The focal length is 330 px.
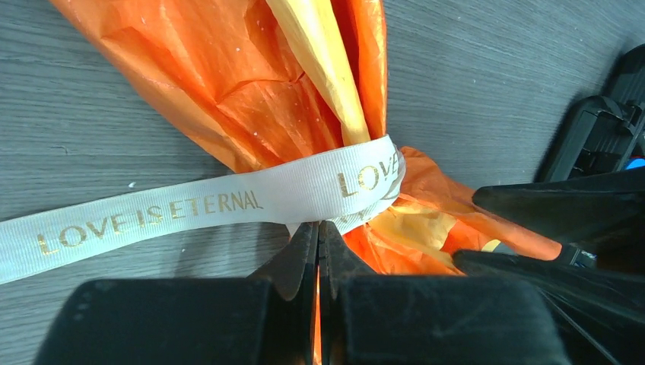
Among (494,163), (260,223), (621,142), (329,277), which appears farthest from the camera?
(621,142)

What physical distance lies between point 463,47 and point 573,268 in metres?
0.18

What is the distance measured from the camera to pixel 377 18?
13.1cm

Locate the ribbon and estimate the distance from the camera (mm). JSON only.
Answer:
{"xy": [228, 199], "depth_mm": 172}

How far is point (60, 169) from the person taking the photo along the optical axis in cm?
14.1

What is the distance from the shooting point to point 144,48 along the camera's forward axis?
0.13 metres

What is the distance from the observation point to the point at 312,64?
0.424 ft

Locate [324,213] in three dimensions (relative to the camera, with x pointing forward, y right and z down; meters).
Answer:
(0.140, 0.001, 0.013)

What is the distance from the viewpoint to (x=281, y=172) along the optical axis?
14.0cm

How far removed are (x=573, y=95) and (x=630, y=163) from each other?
0.10m

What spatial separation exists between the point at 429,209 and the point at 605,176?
8.5cm

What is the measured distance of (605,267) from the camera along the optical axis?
17.7 centimetres

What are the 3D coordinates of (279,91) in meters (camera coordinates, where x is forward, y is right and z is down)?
(0.157, -0.021, -0.044)

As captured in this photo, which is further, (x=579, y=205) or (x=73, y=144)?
(x=579, y=205)

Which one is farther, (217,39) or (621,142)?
(621,142)

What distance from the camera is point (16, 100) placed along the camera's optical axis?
128 millimetres

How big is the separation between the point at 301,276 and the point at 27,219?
0.14m

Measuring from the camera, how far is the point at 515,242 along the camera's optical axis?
0.20 m
